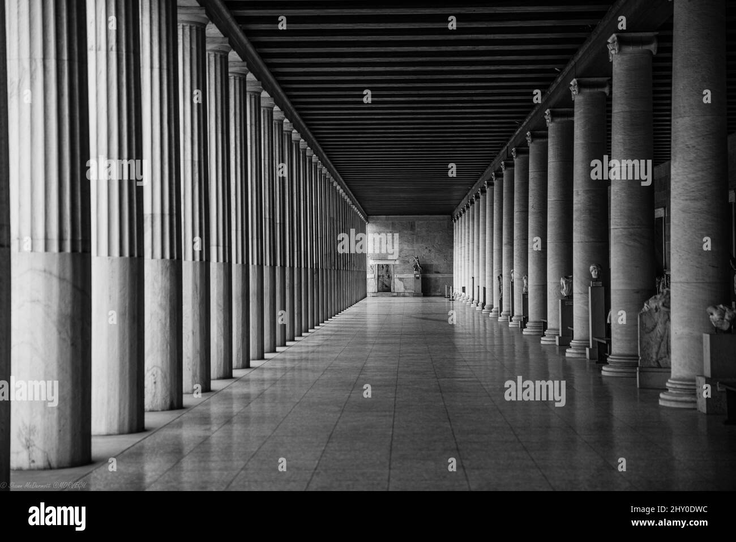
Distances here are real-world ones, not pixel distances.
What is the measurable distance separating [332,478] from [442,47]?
1641cm

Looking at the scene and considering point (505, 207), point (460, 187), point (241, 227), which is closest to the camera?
point (241, 227)

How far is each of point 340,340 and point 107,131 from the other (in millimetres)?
18924

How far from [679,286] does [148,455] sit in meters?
9.50

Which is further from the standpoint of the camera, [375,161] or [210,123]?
[375,161]

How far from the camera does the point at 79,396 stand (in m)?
10.7

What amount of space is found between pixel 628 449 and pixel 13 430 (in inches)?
314

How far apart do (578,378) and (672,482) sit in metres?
9.65

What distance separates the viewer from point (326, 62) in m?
24.8

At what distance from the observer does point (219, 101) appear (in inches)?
770

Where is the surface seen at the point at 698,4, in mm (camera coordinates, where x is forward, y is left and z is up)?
(14562, -5846, 4701)

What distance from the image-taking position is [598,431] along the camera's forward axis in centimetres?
1234

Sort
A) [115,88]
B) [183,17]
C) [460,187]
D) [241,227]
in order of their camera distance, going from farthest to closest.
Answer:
[460,187], [241,227], [183,17], [115,88]

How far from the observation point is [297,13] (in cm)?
2009

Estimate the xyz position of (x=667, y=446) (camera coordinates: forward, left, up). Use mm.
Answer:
(11242, -4081, -2386)

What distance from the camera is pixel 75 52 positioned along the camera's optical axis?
420 inches

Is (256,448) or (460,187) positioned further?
(460,187)

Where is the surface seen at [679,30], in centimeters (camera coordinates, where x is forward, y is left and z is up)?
(1499, -566, 438)

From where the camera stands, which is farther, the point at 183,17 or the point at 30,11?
the point at 183,17

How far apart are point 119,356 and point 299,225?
74.0ft

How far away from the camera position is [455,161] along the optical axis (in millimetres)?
46406

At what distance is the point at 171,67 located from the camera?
1534 cm

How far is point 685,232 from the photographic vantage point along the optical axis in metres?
14.6
